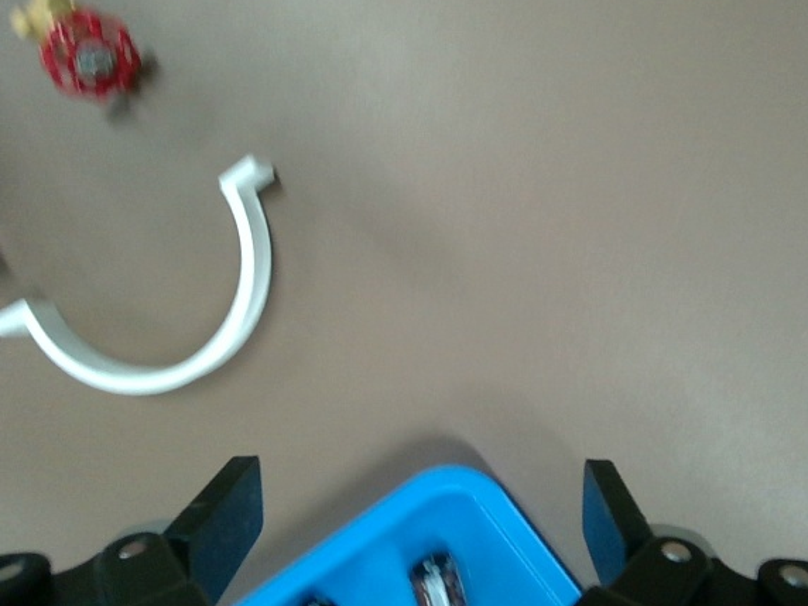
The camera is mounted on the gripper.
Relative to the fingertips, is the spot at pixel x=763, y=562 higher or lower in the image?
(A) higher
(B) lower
(B) lower
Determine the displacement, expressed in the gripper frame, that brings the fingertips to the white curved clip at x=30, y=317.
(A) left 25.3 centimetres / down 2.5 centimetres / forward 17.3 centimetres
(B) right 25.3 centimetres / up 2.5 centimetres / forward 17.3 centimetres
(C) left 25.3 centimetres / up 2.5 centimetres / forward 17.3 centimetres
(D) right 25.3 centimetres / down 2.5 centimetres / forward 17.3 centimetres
(C) left 25.3 centimetres / up 2.5 centimetres / forward 17.3 centimetres
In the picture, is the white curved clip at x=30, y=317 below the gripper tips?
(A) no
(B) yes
(A) no
